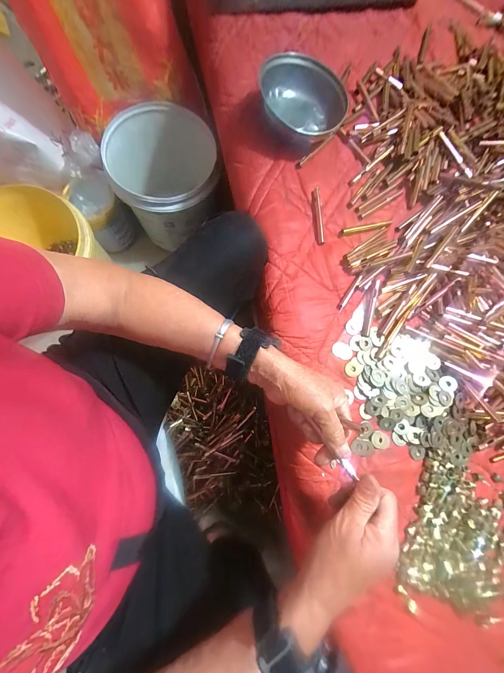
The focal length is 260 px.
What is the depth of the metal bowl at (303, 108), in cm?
40.4
